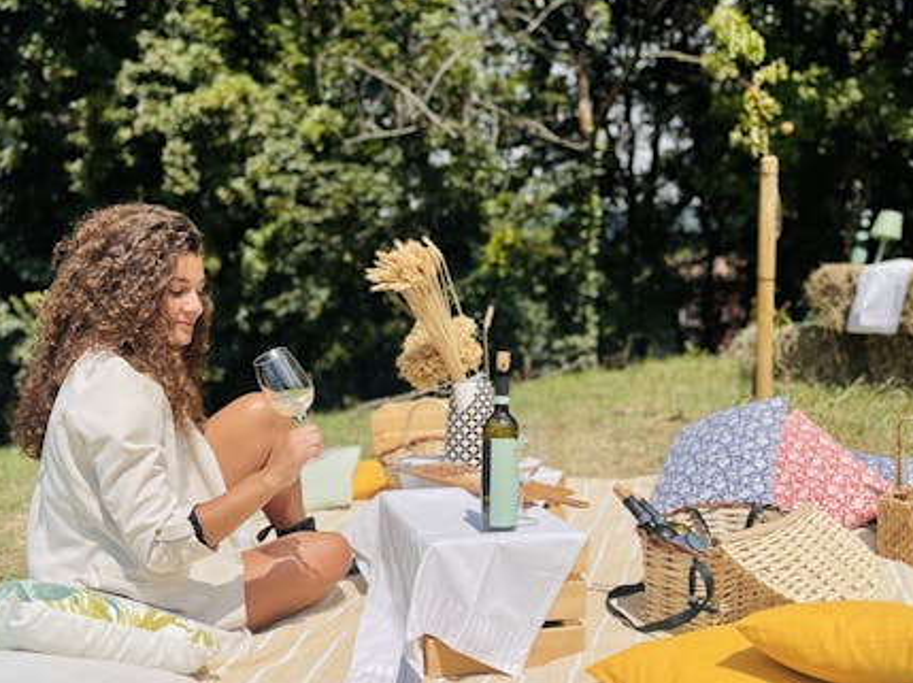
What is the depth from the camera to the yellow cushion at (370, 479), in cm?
580.9
